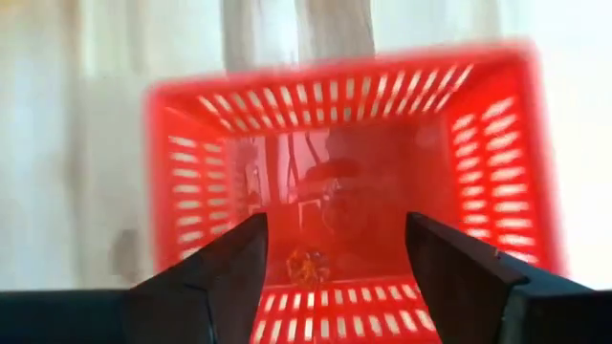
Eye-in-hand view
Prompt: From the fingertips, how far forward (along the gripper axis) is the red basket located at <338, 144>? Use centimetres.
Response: 7.3

